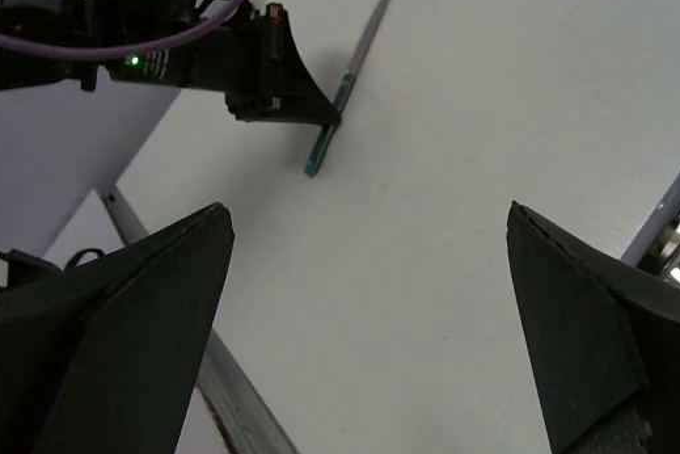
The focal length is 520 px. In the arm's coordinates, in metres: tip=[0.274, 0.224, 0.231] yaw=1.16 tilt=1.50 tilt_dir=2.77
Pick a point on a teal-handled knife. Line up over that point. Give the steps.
Teal-handled knife: at (319, 151)
Spot straight below the gripper: (585, 364)
Gap right in the image ≈ -0.211 m
Gap up in the image ≈ 0.224 m
Image right, in the arm's axes = (cos(yaw), sin(yaw)) = (cos(1.16), sin(1.16)) = (0.399, 0.917)
Image up, in the arm's axes = (-sin(yaw), cos(yaw)) = (-0.917, 0.399)
Move = gap right × image right + gap up × image up = -0.211 × (0.399, 0.917) + 0.224 × (-0.917, 0.399) = (-0.290, -0.104) m
Target = tip + move = (0.274, 0.224) + (-0.290, -0.104) = (-0.016, 0.120) m
Distance to move = √((-0.290)² + (-0.104)²) = 0.308 m
Lined up before moving (within 0.02 m)? 0.308 ≥ 0.02, so no
